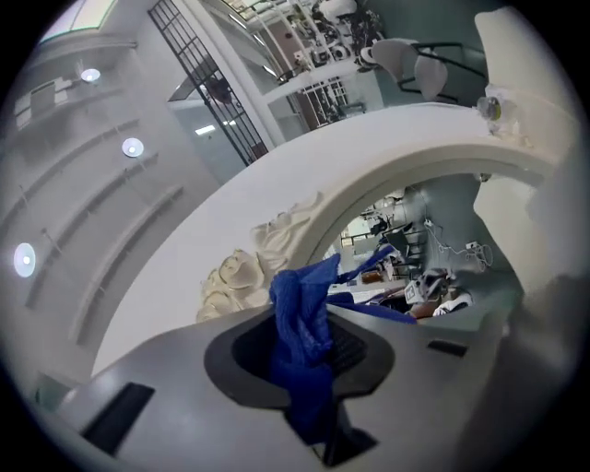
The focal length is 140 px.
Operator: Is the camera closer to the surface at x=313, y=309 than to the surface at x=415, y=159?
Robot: yes
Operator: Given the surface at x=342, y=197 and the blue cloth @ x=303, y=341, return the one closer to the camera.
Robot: the blue cloth @ x=303, y=341
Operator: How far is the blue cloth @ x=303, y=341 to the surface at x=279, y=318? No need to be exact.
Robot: roughly 21 millimeters
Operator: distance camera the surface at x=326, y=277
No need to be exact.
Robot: roughly 100 millimeters
